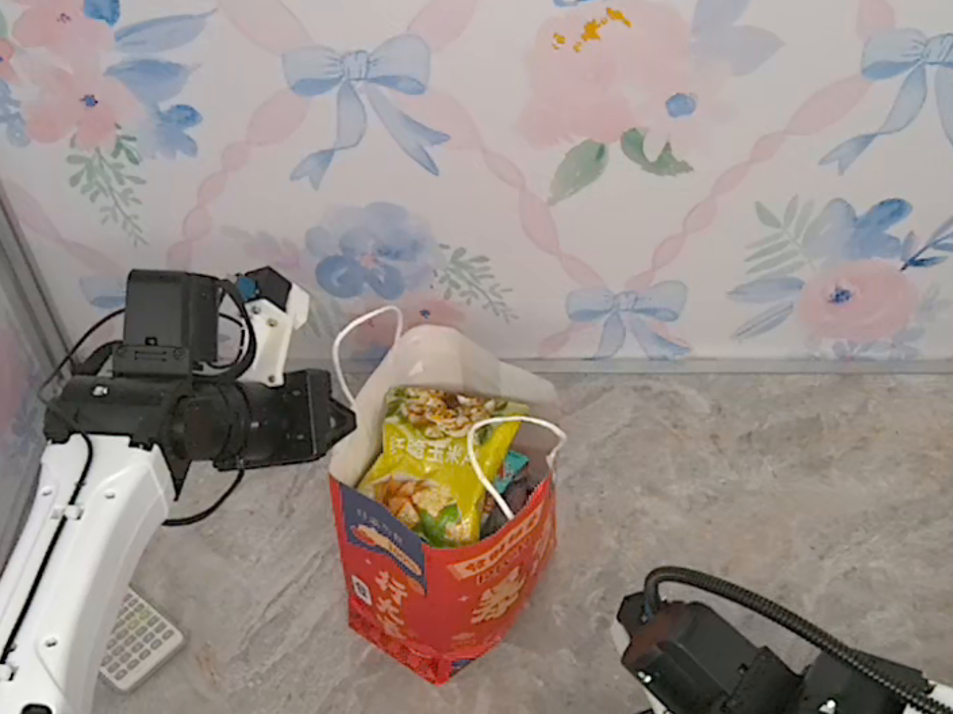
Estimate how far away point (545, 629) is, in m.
1.006
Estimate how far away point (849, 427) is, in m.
1.178
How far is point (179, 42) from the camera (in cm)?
96.0
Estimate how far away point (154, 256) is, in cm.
114.9
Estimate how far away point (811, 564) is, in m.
1.055
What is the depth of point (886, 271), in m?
1.166
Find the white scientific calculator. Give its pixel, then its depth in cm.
(143, 640), 97.9 cm
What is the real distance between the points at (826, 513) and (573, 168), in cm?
46.2
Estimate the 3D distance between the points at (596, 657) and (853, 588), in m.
0.281
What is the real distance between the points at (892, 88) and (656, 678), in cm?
69.6
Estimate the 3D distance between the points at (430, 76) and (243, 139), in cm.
20.5
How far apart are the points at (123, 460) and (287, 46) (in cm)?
56.3
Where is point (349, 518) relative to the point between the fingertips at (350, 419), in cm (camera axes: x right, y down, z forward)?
-0.1, 8.2, -0.2
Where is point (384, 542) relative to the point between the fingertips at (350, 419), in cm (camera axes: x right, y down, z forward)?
2.9, 10.1, -1.1
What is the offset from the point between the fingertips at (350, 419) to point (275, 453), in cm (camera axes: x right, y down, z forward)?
-4.3, 3.0, -9.2
